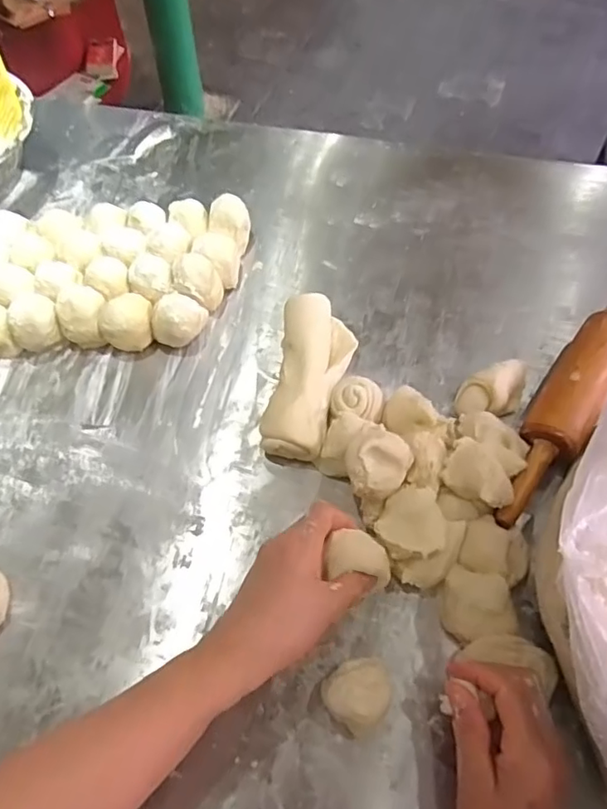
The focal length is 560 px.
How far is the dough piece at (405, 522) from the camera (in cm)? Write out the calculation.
Edge pixels: (406, 484), (406, 559)
Real size: about 6.0 cm
Size in the image = 559 - 484 = 75 px
Distance from the camera = focal length * real size / size in the image = 560 * 6.0 / 75 = 44.8 cm
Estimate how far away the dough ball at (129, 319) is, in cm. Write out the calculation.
Edge pixels: (127, 292), (127, 352)
Real size: about 6.1 cm
Size in the image = 352 - 292 = 60 px
Distance from the camera = focal length * real size / size in the image = 560 * 6.1 / 60 = 56.9 cm
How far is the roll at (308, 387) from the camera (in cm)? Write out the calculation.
Edge pixels: (325, 295), (290, 460)
Real size: about 16.4 cm
Size in the image = sqrt((325 - 290)^2 + (460 - 295)^2) = 169 px
Distance from the camera = focal length * real size / size in the image = 560 * 16.4 / 169 = 54.3 cm
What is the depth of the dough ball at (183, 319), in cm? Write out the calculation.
Edge pixels: (151, 318), (209, 318)
Real size: about 6.0 cm
Size in the image = 209 - 151 = 58 px
Distance from the camera = focal length * real size / size in the image = 560 * 6.0 / 58 = 57.9 cm
